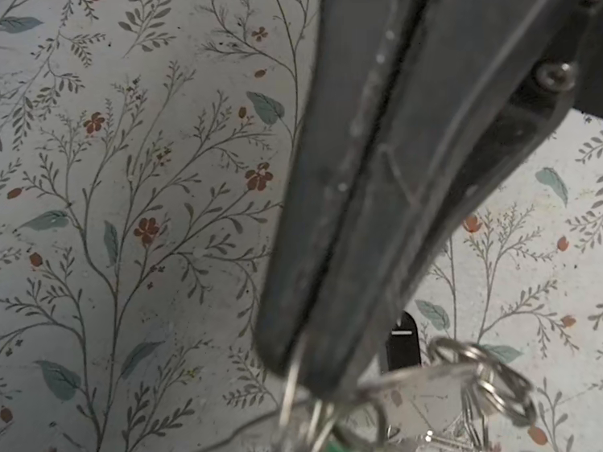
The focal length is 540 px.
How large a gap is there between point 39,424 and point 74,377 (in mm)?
27

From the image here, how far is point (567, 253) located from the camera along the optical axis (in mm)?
308

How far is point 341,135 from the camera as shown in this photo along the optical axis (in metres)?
0.063

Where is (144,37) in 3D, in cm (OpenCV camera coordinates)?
(-11.2, -13.3, 43.2)

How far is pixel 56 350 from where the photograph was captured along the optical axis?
1.196 ft

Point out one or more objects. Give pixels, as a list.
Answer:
- black tag [402, 343]

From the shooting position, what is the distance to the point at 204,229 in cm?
36.9

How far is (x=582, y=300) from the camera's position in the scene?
0.298 meters

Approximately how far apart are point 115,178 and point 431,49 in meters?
0.361

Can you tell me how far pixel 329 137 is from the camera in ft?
0.208

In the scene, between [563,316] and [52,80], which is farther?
[52,80]

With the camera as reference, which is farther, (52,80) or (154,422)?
(52,80)

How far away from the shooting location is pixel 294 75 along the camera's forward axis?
39.3 centimetres

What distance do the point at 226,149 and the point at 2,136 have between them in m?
0.159

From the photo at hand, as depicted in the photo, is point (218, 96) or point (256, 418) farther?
point (218, 96)

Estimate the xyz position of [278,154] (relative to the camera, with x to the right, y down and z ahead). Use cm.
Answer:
(-1.2, -4.6, 37.5)

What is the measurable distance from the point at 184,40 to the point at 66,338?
0.671 feet

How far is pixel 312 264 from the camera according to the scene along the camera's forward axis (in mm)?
64
